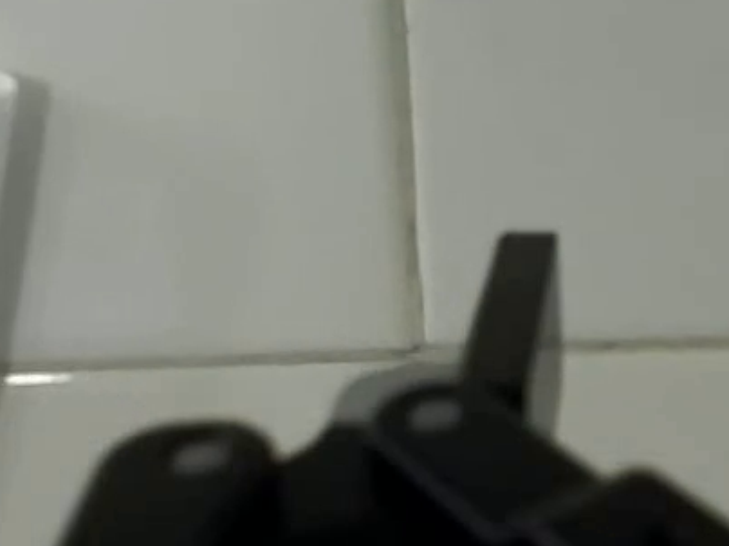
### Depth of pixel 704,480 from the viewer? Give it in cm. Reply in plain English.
Around 27.1 cm.

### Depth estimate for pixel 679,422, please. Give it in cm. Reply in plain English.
Close to 26.8 cm.

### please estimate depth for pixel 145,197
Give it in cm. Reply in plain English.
It's 27.2 cm away.

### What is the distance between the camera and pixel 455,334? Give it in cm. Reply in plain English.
Depth: 27.0 cm.

